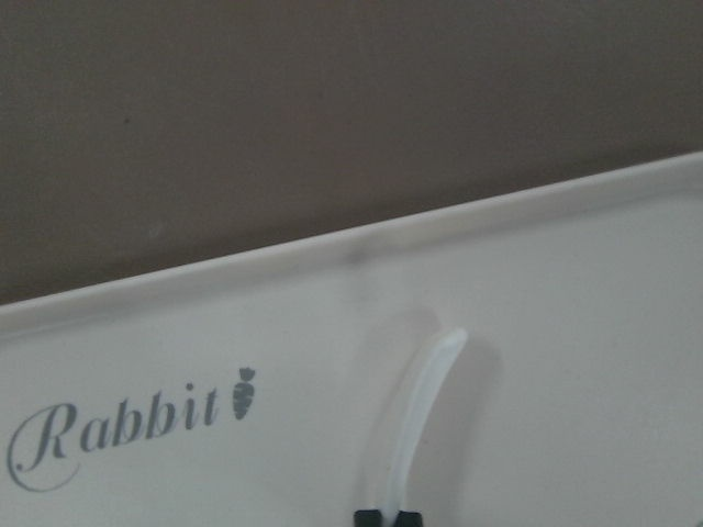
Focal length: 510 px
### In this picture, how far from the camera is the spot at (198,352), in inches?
7

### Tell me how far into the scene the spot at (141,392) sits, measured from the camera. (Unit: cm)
17

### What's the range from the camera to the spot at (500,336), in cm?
17

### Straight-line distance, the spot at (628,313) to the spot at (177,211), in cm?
16

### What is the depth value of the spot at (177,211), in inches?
7

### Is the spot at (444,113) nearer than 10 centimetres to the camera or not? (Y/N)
N

